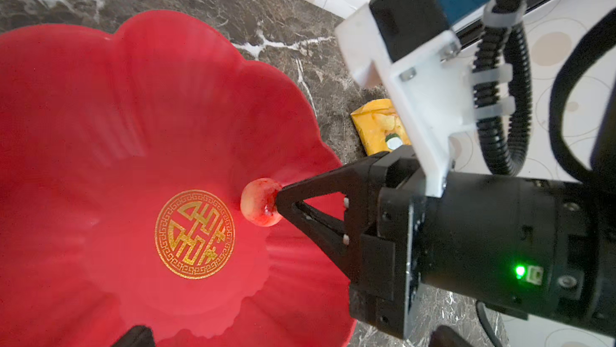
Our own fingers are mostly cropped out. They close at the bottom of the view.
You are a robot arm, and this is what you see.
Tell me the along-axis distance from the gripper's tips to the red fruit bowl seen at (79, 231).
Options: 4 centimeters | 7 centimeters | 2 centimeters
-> 7 centimeters
